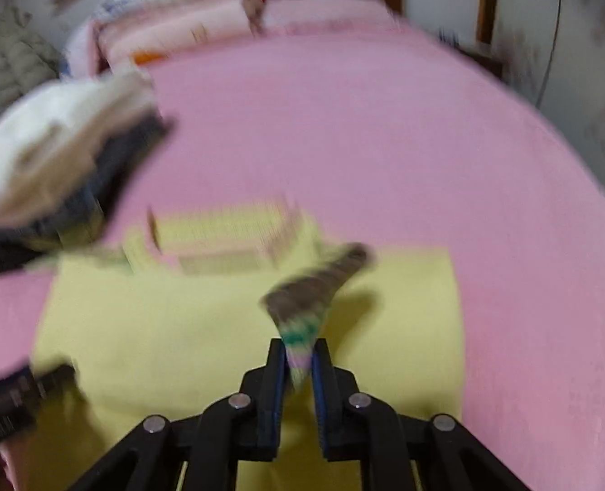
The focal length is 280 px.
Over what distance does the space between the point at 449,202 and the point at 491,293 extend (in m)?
0.10

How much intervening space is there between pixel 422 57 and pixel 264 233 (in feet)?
2.47

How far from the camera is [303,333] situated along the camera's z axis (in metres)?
0.10

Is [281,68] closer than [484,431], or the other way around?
[484,431]

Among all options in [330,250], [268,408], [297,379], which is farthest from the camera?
[330,250]

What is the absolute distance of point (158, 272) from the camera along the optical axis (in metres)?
0.20

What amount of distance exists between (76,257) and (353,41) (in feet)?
3.04

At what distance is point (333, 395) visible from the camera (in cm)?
7.5

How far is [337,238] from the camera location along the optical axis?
213 millimetres

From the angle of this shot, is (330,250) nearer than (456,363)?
No

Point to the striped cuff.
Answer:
(314, 298)

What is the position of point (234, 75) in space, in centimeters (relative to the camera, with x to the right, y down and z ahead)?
(-14.8, -38.2, 52.3)

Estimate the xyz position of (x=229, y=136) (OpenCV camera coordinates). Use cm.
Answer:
(-9.3, -14.3, 33.4)

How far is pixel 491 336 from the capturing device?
15.2 cm

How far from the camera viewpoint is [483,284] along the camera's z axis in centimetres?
17.8

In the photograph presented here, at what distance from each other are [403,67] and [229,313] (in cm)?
63.0

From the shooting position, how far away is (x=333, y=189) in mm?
251

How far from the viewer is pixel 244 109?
38.7 cm
